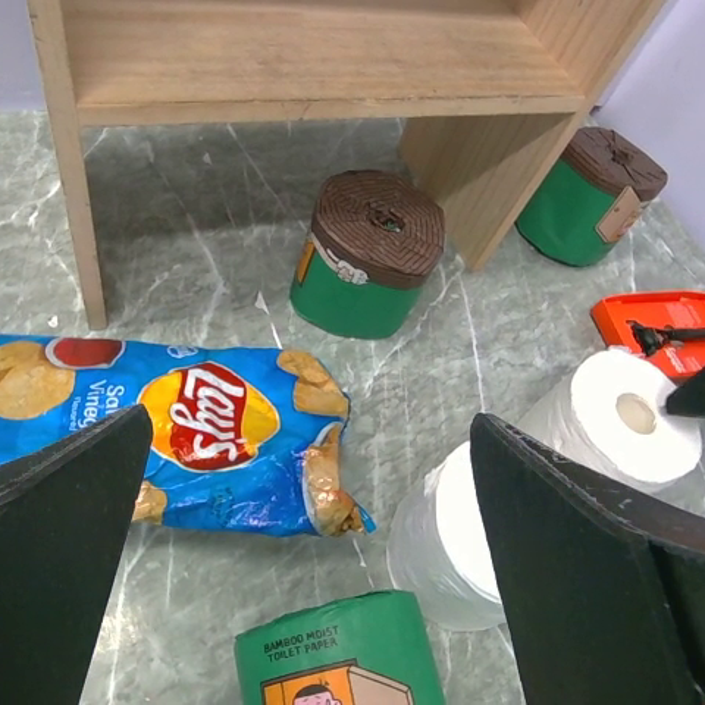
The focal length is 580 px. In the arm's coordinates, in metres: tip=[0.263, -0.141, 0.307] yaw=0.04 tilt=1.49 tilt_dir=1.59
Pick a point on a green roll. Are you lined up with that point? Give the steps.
Green roll: at (359, 649)
Where the gripper would land if it went straight down: (213, 624)
Gap right in the picture: about 0.068 m
Gap up in the picture: about -0.026 m
Picture right, in the arm's axes = (cos(yaw), sin(yaw)) = (cos(0.04), sin(0.04)) = (0.999, 0.040)
Picture up, in the arm's axes = (-sin(yaw), cos(yaw)) = (-0.040, 0.999)
Move = gap right * picture right + gap up * picture up = 0.068 * (0.999, 0.040) + (-0.026) * (-0.040, 0.999) = (0.069, -0.023) m
New position = tip + move = (0.263, -0.141) + (0.069, -0.023) = (0.332, -0.164) m
Distance to move = sqrt(0.069^2 + (-0.023)^2) = 0.073 m
Lined up (within 0.02 m)? 0.073 >= 0.02, so no
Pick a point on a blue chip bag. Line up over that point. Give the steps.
Blue chip bag: at (248, 419)
Where the gripper would land if it went straight down: (213, 624)
Gap right in the picture: about 0.004 m
Gap up in the picture: about 0.124 m
Picture right, in the arm's axes = (cos(yaw), sin(yaw)) = (cos(0.04), sin(0.04)) = (0.999, 0.040)
Picture up, in the arm's axes = (-sin(yaw), cos(yaw)) = (-0.040, 0.999)
Move = gap right * picture right + gap up * picture up = 0.004 * (0.999, 0.040) + 0.124 * (-0.040, 0.999) = (-0.001, 0.124) m
New position = tip + move = (0.263, -0.141) + (-0.001, 0.124) = (0.262, -0.017) m
Distance to move = sqrt((-0.001)^2 + 0.124^2) = 0.124 m
Lined up already (within 0.02 m)? 0.124 >= 0.02, so no
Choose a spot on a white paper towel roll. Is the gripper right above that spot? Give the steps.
White paper towel roll: at (604, 419)
Where the gripper would land if it went straight down: (213, 624)
Gap right in the picture: about 0.262 m
Gap up in the picture: about 0.137 m
Picture right, in the arm's axes = (cos(yaw), sin(yaw)) = (cos(0.04), sin(0.04)) = (0.999, 0.040)
Picture up, in the arm's axes = (-sin(yaw), cos(yaw)) = (-0.040, 0.999)
Move = gap right * picture right + gap up * picture up = 0.262 * (0.999, 0.040) + 0.137 * (-0.040, 0.999) = (0.256, 0.147) m
New position = tip + move = (0.263, -0.141) + (0.256, 0.147) = (0.519, 0.006) m
Distance to move = sqrt(0.256^2 + 0.147^2) = 0.295 m
Lined up (within 0.02 m)? 0.295 >= 0.02, so no
